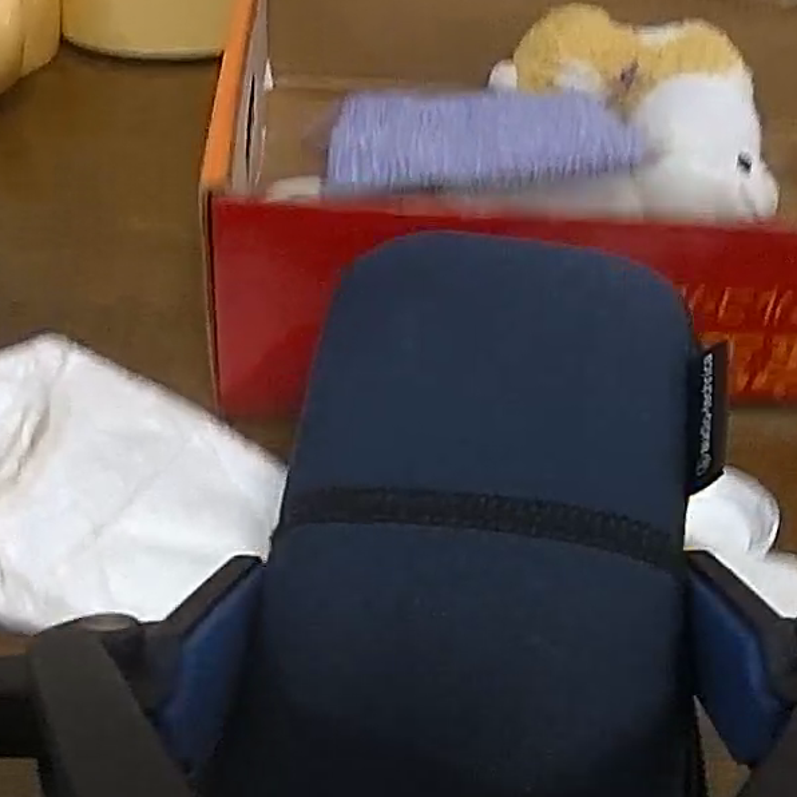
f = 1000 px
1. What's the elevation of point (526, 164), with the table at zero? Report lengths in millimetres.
52 millimetres
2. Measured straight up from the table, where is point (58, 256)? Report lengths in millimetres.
0 millimetres
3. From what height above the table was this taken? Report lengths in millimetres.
186 millimetres
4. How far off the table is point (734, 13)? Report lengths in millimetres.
58 millimetres
